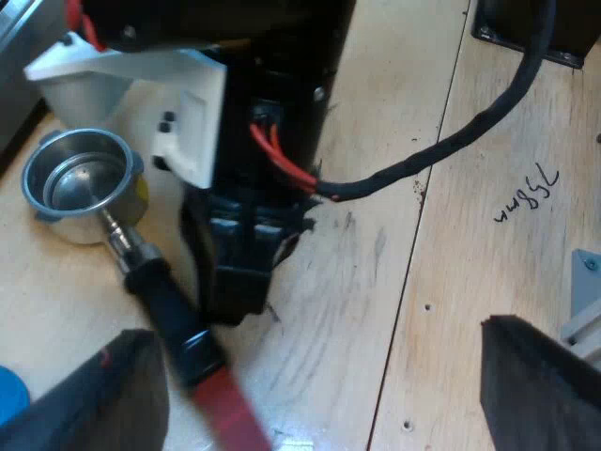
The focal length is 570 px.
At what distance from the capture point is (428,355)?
323 mm

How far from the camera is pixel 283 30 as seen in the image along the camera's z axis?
0.193 m

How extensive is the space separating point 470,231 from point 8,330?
27.5 cm

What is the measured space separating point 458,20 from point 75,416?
0.470 meters

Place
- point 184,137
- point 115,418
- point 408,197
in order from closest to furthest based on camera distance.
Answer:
1. point 115,418
2. point 184,137
3. point 408,197

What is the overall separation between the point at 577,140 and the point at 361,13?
195 millimetres

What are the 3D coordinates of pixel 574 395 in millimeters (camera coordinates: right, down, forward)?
(39, 23, 84)

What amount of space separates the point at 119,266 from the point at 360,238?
0.470 feet

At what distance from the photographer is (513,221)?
0.378 meters

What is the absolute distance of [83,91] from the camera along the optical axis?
0.755 ft

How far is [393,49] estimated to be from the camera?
447 mm

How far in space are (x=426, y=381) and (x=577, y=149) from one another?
219 mm

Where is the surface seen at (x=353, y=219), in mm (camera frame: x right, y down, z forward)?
(29, -13, 362)

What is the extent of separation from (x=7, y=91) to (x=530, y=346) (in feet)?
1.049

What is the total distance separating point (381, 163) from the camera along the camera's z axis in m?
0.388

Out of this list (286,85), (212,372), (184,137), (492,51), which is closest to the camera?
(286,85)

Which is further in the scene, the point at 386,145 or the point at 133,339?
the point at 386,145

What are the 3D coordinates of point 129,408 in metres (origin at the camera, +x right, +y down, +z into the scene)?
(-0.031, 0.029, 0.101)

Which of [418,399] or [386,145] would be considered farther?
[386,145]

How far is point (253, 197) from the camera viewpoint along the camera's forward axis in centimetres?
22.9

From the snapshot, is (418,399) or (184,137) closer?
(184,137)

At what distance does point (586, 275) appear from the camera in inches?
14.24

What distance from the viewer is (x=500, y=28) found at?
18.14 inches
